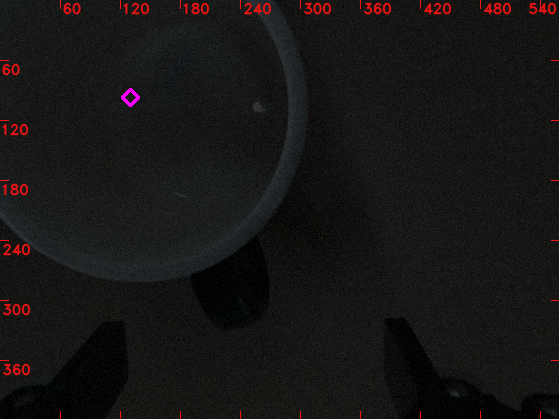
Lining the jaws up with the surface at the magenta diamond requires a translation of 6.0 cm to the left and 8.7 cm up.
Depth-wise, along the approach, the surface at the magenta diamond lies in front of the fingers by 4.8 cm.
